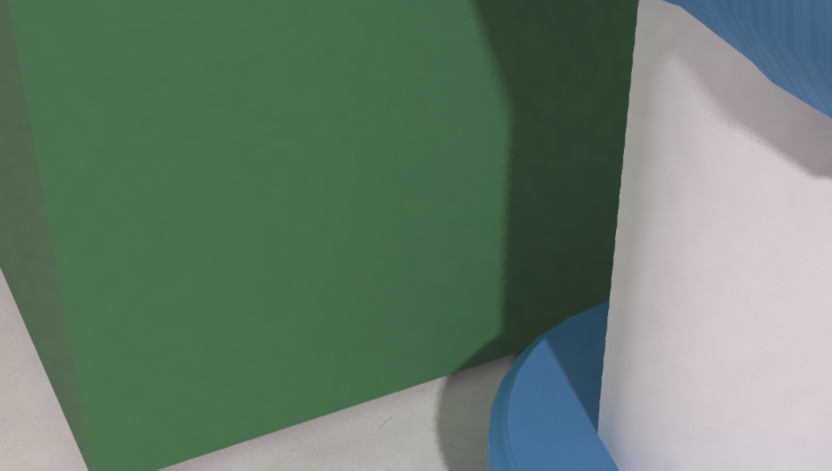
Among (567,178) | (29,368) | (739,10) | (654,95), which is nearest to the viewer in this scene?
(739,10)

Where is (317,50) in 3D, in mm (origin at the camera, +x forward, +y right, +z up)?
(295, -21, 40)

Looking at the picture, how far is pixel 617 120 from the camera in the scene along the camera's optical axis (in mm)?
347

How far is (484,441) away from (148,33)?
0.138m

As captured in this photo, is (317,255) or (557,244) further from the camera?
(557,244)

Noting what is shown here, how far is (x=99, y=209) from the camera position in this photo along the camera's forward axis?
0.953 ft

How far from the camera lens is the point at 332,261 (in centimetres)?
32.7

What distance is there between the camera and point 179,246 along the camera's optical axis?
1.000 ft

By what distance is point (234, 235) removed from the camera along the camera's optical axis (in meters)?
0.310

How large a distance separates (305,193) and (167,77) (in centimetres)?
4.7

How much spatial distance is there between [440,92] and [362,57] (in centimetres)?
2.4

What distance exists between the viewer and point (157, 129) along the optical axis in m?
0.287

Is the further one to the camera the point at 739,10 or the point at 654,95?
the point at 654,95

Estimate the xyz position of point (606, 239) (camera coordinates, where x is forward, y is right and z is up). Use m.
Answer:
(0.367, 0.051, -0.001)

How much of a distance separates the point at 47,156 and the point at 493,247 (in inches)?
4.73

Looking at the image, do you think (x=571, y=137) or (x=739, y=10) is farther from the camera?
(x=571, y=137)

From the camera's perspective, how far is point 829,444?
0.259m

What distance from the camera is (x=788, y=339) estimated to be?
9.64 inches

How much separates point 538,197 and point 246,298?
0.080 metres

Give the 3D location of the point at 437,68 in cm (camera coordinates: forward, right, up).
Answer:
(31.2, 0.5, 3.8)

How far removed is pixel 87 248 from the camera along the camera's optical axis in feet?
0.965

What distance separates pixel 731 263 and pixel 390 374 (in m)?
0.134

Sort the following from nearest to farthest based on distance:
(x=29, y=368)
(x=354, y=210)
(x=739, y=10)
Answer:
(x=739, y=10) < (x=354, y=210) < (x=29, y=368)
